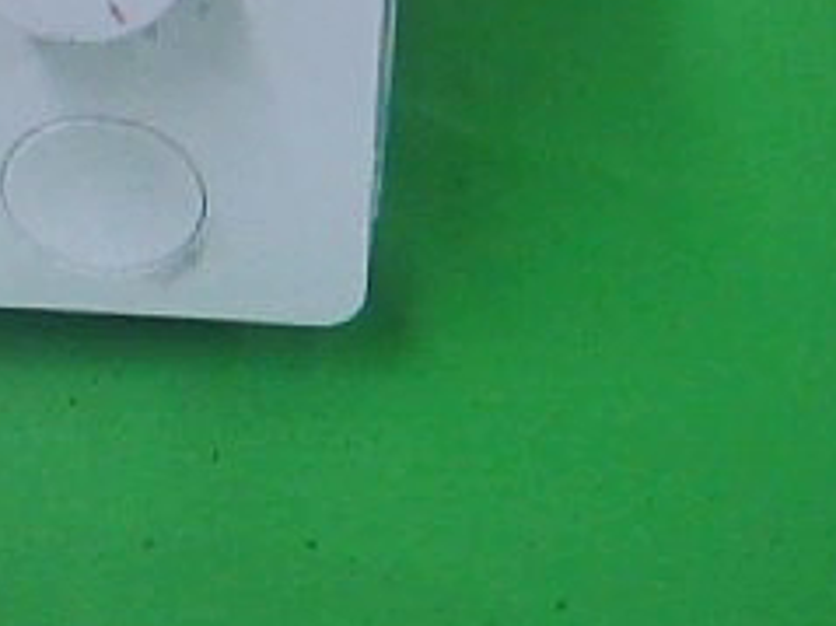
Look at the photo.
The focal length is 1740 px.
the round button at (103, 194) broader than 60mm no
